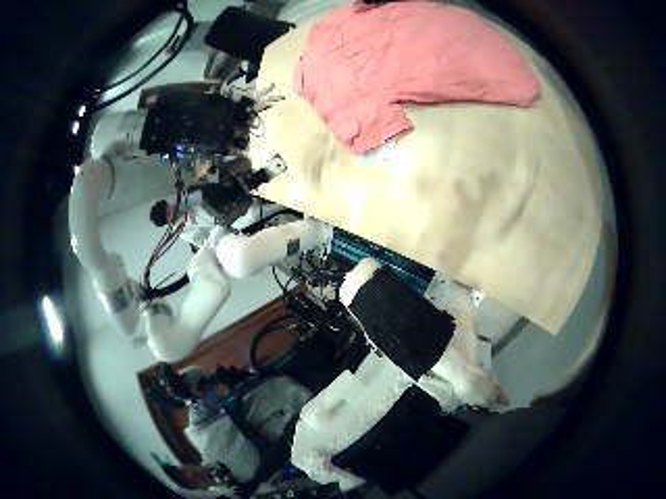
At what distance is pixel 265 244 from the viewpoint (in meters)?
0.366

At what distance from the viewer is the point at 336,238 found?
521 mm

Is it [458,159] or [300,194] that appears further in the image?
[300,194]

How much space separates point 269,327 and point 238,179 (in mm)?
663

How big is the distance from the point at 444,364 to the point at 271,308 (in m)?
1.783

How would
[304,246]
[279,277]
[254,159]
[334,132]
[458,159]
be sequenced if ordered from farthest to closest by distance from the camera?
1. [279,277]
2. [254,159]
3. [304,246]
4. [334,132]
5. [458,159]

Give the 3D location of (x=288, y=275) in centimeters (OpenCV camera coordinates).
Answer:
(-53.0, 40.8, 206.6)

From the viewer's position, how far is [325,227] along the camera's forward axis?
511 millimetres

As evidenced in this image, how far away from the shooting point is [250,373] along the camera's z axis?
1.510 feet

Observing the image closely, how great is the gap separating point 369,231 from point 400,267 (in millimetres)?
138

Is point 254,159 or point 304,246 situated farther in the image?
point 254,159

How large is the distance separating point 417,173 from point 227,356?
5.762 feet

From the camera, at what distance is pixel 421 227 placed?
0.966ft

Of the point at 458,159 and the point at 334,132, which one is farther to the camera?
the point at 334,132

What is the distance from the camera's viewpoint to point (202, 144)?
0.141 meters

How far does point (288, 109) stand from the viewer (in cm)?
40.4

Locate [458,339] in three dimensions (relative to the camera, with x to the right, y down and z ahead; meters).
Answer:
(0.187, 0.135, 0.158)

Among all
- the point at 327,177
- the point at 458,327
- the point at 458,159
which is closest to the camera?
the point at 458,327

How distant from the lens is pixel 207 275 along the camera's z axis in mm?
294

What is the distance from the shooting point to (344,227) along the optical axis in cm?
42.2

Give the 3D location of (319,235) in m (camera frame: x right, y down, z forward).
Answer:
(-0.026, -0.030, 0.502)

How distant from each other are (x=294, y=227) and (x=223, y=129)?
31.7 cm

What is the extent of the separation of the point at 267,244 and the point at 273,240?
2.2cm
